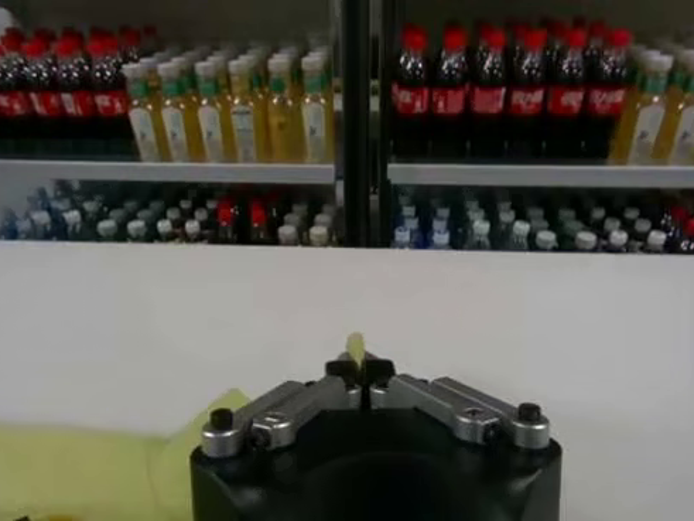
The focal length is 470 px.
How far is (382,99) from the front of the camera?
90.9cm

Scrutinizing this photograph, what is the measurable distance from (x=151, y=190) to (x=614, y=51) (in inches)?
43.54

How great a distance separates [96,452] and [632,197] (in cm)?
123.0

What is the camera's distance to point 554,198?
1.159 m

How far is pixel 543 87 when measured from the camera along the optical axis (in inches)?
34.19

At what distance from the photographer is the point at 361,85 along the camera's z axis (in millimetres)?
796

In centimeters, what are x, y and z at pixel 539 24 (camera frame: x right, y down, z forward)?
(40.8, -49.9, 99.2)

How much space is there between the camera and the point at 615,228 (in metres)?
1.016

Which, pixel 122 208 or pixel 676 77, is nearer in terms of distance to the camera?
pixel 676 77

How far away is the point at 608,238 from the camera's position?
39.36 inches

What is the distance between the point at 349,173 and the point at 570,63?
0.445 metres

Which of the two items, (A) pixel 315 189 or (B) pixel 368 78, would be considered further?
(A) pixel 315 189

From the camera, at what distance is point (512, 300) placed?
389mm

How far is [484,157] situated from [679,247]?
459 mm

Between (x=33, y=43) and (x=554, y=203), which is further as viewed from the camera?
(x=554, y=203)

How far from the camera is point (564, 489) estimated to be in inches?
9.63

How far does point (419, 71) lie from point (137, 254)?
633mm

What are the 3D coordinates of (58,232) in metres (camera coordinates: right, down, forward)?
(-0.676, -0.064, 1.088)

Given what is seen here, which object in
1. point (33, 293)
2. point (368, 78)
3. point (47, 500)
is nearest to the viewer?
point (47, 500)

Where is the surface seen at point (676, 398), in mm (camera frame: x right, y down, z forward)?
(211, 88, 295)

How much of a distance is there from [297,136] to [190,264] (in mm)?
570

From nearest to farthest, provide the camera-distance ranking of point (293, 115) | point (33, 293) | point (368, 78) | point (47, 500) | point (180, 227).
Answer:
point (47, 500)
point (33, 293)
point (368, 78)
point (293, 115)
point (180, 227)

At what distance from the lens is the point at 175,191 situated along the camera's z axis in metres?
1.256
